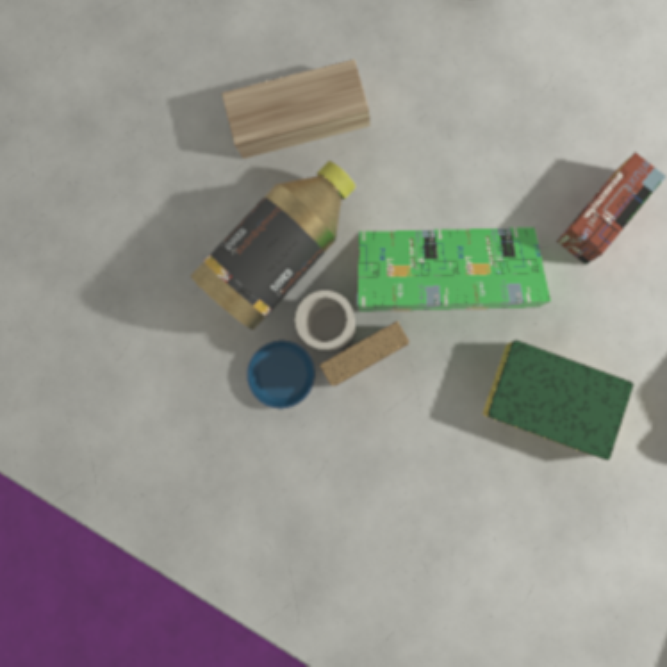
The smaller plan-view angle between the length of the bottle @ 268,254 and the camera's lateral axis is 48°.
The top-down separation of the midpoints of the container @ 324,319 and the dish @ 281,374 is 55 millimetres.
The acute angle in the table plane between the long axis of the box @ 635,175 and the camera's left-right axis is 49°.
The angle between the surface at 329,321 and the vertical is 90°.
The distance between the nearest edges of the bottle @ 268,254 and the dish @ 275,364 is 16 millimetres.
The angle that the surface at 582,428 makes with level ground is 0°.
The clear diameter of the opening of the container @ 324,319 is 34 millimetres.
